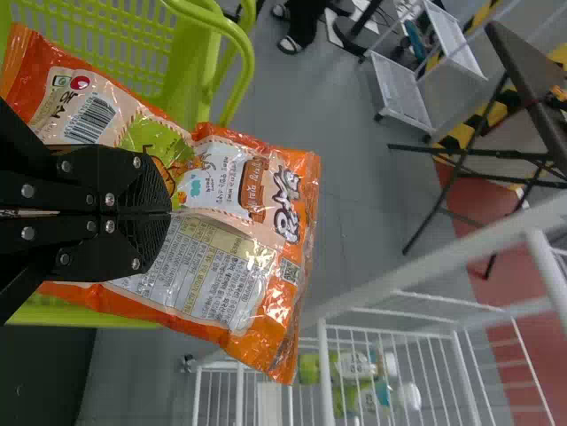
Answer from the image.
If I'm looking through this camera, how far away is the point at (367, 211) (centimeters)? 161.1
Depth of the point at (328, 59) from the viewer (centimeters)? 204.5
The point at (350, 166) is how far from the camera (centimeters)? 170.1
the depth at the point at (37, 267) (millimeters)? 107
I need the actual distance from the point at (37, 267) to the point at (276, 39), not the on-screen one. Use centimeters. 202.4
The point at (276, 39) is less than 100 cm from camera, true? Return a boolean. False
